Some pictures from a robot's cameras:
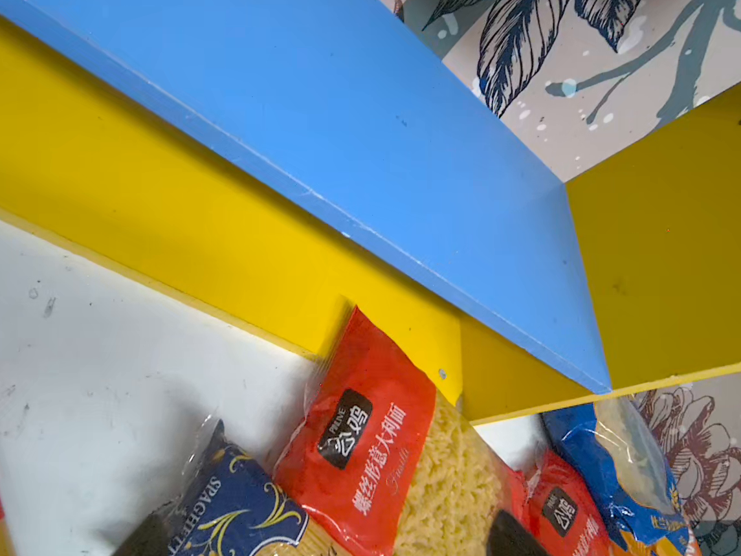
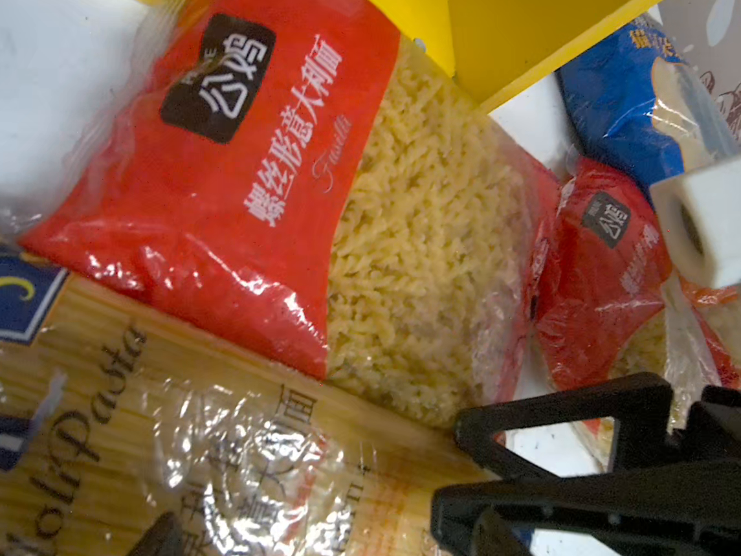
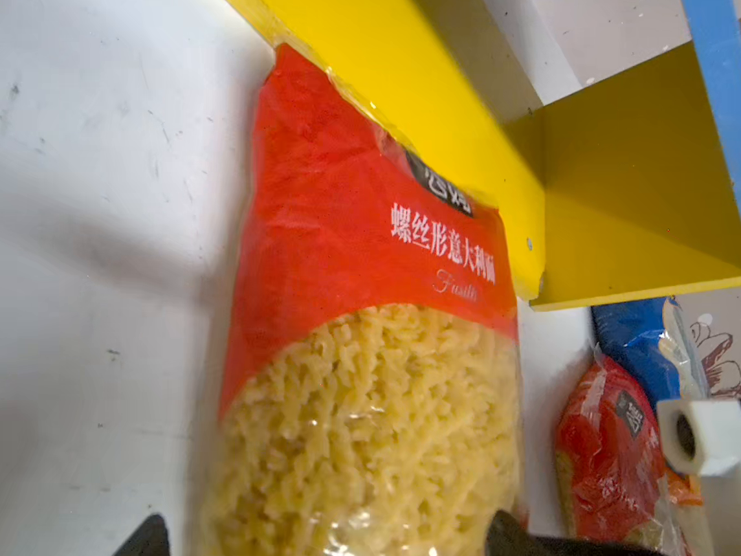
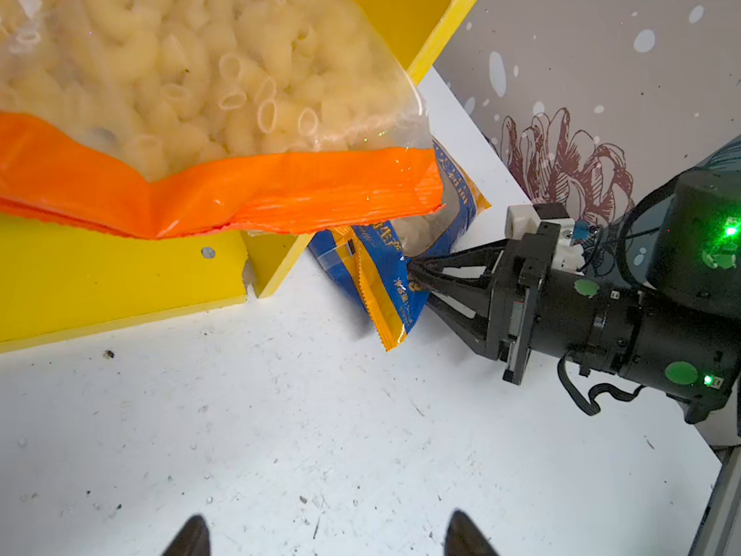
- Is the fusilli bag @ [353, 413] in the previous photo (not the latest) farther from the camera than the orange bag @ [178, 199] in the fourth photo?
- Yes
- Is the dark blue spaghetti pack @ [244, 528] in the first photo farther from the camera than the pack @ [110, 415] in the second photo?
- Yes
